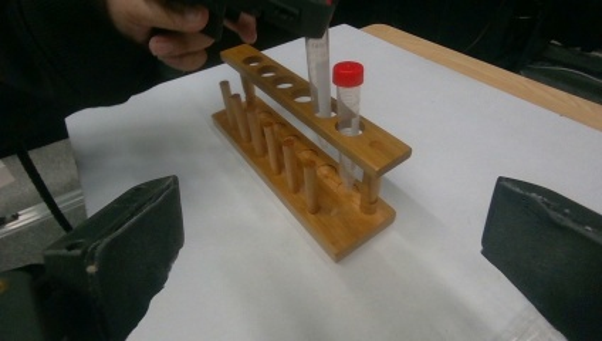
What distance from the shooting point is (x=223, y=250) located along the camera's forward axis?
263 millimetres

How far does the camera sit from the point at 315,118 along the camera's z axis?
0.245 metres

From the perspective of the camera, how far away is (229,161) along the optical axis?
0.345 metres

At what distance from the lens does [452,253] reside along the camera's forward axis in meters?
0.249

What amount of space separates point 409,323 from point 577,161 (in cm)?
25.6

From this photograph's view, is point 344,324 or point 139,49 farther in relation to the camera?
point 139,49

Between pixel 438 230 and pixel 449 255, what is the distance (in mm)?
23

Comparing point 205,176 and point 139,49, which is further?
point 205,176

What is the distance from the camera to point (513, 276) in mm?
78

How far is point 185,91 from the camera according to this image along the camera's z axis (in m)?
0.460

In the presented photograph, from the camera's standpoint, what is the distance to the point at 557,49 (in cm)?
170.9

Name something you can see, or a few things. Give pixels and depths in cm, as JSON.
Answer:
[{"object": "wooden rack", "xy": [313, 149], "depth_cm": 32.6}]

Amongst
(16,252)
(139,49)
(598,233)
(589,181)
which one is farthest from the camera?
(16,252)

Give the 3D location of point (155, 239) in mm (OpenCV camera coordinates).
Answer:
(-35, 17, 75)

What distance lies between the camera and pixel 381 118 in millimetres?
383

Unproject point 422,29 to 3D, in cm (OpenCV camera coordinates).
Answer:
(58.5, -67.6, 147.3)

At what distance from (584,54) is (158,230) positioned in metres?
2.286

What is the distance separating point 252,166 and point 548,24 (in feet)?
5.770
